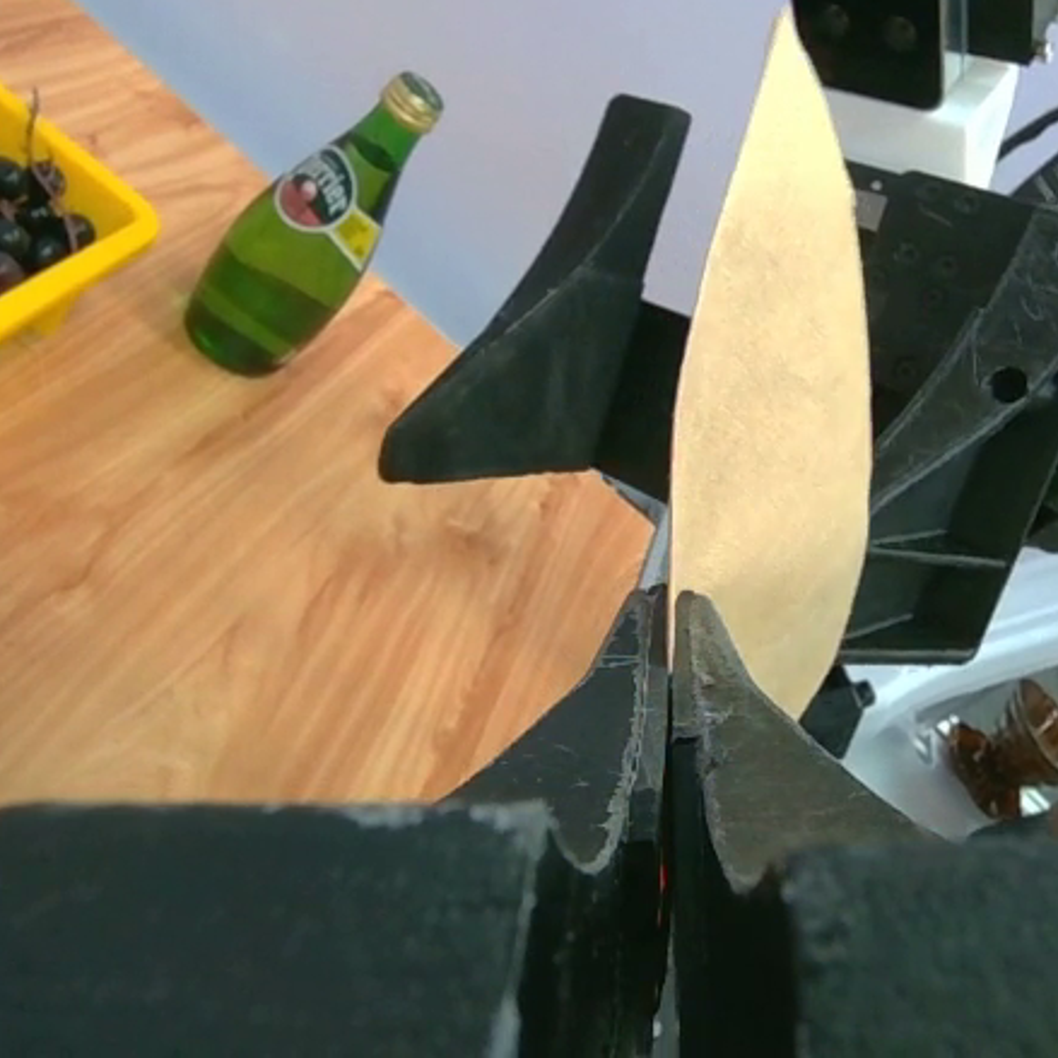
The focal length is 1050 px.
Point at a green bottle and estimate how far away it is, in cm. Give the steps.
Position in the image: (285, 268)
Edge pixels: (270, 188), (370, 255)
Size in the image = √((370 - 270)² + (255 - 188)²) = 120 px
True size ≈ 5.7 cm
Depth = focal length × true size / size in the image = 1050 × 5.7 / 120 = 49.9 cm
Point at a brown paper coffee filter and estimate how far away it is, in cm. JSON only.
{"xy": [774, 372], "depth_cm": 14.3}
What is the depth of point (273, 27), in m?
0.719
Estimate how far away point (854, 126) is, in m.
0.265
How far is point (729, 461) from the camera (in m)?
0.143
